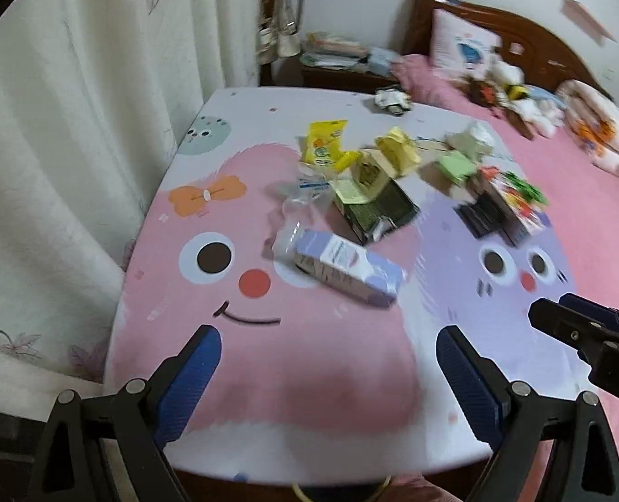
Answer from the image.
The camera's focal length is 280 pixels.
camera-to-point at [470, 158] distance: 43 cm.
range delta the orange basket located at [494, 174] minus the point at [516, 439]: Not in view.
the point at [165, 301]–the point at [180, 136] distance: 31 cm.
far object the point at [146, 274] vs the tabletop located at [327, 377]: The point at [146, 274].
